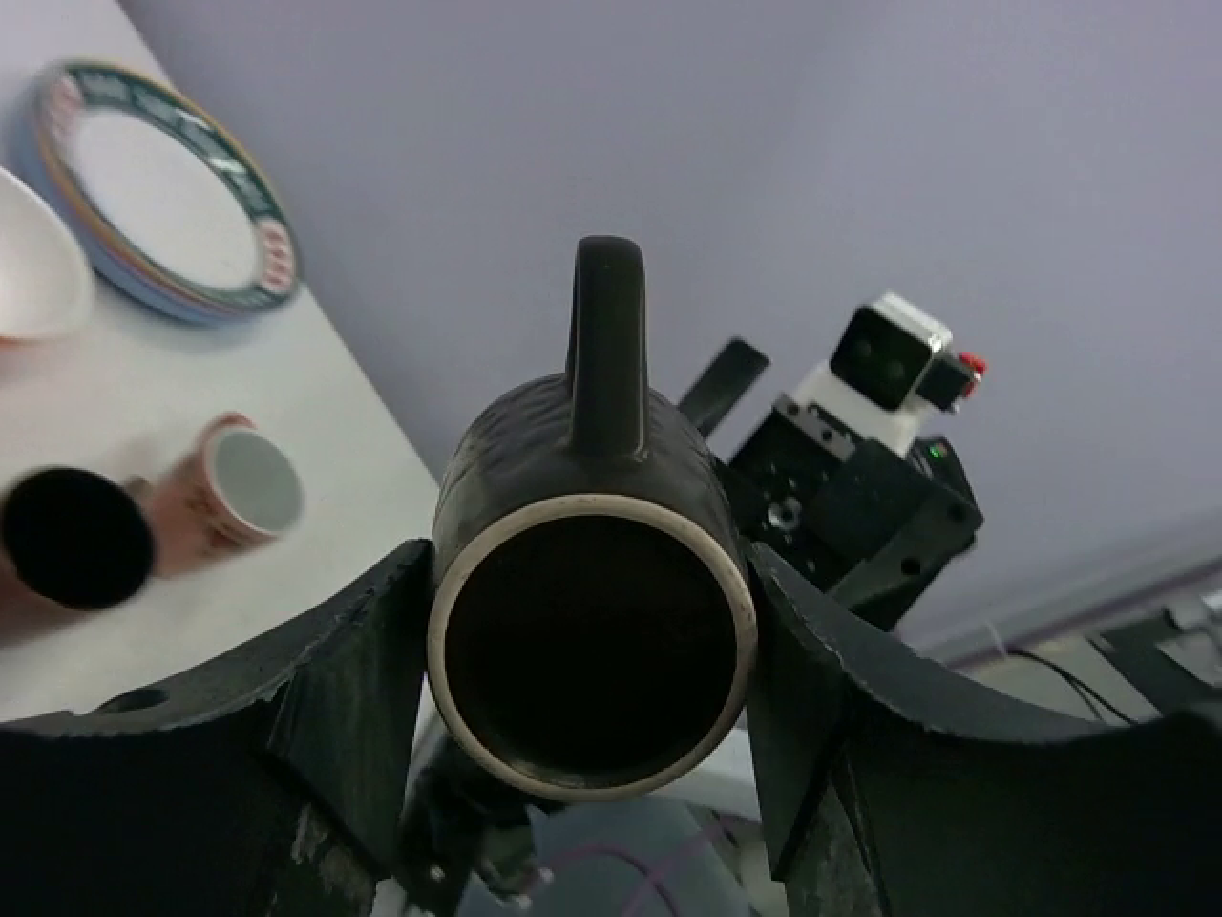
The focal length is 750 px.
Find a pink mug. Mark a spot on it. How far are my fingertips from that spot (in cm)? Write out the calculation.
Where the fingertips would meet: at (581, 587), depth ≈ 14.8 cm
Pink mug: at (231, 495), depth ≈ 41.1 cm
Ahead = object depth - fingertip depth = 41.1 - 14.8 = 26.3 cm
Right of the fingertips ≈ -20.9 cm
Down from the fingertips ≈ -0.7 cm
Straight-line distance = √(ahead² + right² + down²) = √(26.3² + (-20.9)² + (-0.7)²) = 33.6 cm
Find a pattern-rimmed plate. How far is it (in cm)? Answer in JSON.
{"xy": [155, 176], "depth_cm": 54.9}
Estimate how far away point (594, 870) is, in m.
0.718
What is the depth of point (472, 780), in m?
0.527
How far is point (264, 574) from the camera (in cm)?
50.8
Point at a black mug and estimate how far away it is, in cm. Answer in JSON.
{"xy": [592, 621], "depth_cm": 12.1}
